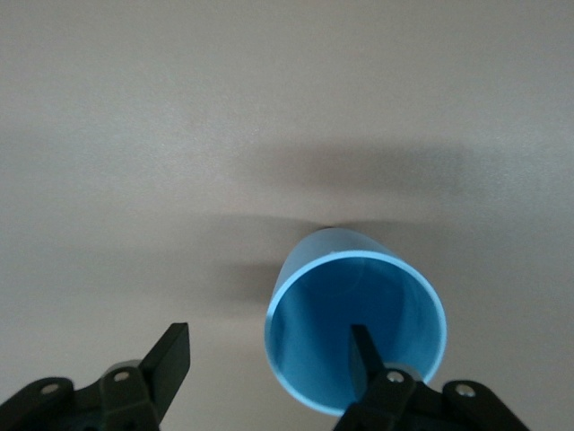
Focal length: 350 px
depth at the cup ... 22.2 cm
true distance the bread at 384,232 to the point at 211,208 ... not in view
